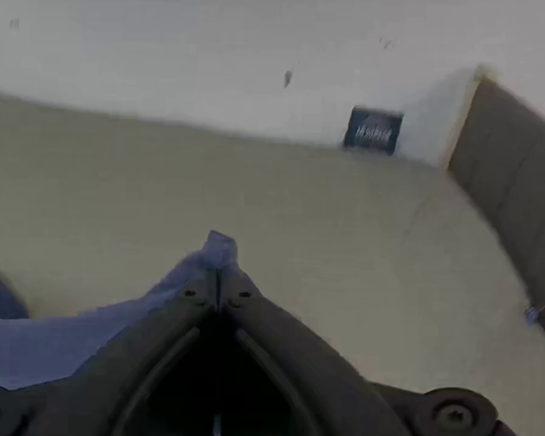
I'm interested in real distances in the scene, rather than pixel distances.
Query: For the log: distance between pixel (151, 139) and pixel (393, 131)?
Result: Straight line: 80.5 centimetres.
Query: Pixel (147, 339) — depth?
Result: It's about 7.9 centimetres away.
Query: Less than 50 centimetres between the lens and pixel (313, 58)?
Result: No
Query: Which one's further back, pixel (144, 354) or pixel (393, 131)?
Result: Pixel (393, 131) is farther.
